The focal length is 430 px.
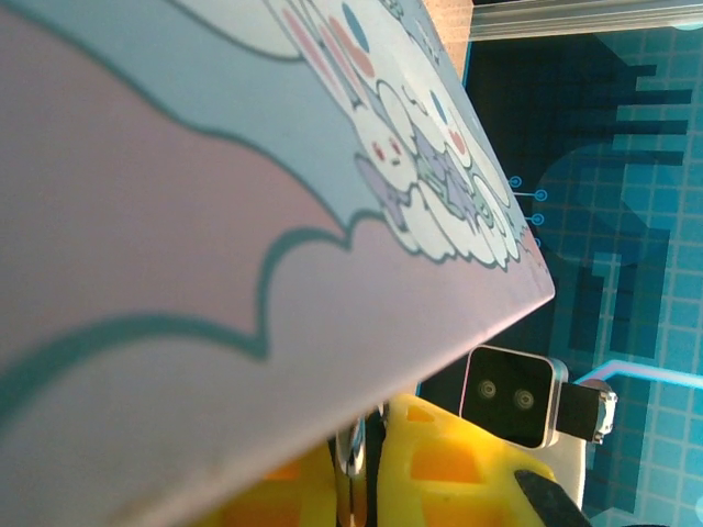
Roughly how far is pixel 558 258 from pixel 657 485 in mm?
320

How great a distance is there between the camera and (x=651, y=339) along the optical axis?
569 millimetres

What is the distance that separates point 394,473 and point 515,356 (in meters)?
0.163

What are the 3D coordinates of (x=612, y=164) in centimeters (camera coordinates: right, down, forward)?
(37.7, -14.3, 61.2)

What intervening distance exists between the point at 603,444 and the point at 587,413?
19.24 inches

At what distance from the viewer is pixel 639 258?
0.586 meters

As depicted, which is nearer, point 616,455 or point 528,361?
point 528,361

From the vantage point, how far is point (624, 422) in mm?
571

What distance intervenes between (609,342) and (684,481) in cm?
18.8

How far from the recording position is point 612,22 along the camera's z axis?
616 millimetres

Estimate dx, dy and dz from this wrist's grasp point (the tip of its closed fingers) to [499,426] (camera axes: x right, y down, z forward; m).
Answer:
(0.069, 0.043, 0.108)

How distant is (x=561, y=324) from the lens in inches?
24.23

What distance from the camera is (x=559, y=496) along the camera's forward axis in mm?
55

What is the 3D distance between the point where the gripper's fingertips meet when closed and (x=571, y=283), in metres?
0.612

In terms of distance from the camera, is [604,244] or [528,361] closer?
[528,361]

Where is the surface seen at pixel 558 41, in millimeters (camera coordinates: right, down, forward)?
(322, -345, 658)

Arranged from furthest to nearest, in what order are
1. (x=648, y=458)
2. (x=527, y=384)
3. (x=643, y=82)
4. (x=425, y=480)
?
1. (x=643, y=82)
2. (x=648, y=458)
3. (x=527, y=384)
4. (x=425, y=480)

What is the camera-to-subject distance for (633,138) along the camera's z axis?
60.4 centimetres

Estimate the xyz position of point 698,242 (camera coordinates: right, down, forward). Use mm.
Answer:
(460, -28, 561)

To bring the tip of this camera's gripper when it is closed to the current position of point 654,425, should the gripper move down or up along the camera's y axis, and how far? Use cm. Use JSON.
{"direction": "down", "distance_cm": 18.0}

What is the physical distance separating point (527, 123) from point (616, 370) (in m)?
0.386

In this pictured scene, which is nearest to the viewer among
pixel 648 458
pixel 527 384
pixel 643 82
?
pixel 527 384

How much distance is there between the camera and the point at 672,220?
575 mm

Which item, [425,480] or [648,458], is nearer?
[425,480]

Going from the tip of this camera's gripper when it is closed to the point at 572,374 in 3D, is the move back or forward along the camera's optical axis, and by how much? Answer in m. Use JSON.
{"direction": "forward", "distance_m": 0.511}

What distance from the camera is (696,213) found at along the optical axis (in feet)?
1.854

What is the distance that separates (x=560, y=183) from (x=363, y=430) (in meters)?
0.660
